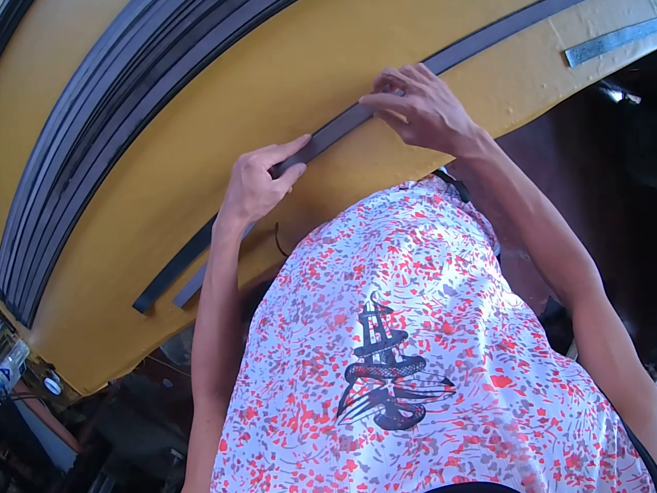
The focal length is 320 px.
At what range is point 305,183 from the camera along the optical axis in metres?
0.451

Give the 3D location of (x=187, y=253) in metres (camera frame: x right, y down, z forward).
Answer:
(-0.246, 0.011, 0.513)

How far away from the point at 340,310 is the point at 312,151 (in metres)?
0.243

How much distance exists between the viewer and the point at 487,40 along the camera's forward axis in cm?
33.4

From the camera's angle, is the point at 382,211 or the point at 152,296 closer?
the point at 382,211

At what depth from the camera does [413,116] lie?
32.8 centimetres

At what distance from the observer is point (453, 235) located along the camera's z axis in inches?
12.27

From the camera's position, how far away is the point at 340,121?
1.331 ft

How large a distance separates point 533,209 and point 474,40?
0.817 ft

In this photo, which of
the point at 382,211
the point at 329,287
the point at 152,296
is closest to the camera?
the point at 329,287

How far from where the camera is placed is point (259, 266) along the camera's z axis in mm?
501

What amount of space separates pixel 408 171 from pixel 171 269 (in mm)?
437

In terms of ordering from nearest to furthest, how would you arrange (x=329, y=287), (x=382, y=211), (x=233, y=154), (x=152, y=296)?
(x=329, y=287) → (x=382, y=211) → (x=233, y=154) → (x=152, y=296)

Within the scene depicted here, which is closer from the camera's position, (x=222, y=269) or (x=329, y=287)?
(x=329, y=287)

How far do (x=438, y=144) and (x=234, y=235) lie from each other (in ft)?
0.890

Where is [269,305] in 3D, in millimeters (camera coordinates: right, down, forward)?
(-63, 63, 328)

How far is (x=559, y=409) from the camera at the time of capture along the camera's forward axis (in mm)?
137

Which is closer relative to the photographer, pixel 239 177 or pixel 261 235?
pixel 239 177

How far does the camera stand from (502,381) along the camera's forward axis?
172mm

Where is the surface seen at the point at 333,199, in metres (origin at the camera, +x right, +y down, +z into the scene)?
(0.007, -0.069, 0.461)

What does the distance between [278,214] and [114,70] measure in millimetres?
345

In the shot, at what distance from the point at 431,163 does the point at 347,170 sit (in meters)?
0.124

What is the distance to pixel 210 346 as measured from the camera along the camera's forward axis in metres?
0.356
